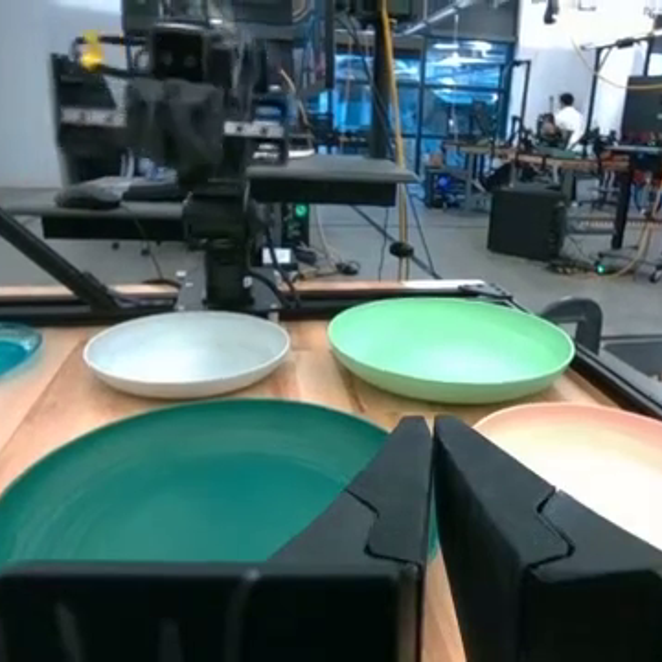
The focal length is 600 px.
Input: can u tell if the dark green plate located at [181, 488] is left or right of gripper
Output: Left
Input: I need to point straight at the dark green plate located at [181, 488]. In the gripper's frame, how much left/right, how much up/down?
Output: 147 millimeters left, 183 millimeters down
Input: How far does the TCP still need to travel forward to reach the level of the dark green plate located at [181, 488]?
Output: 244 millimeters
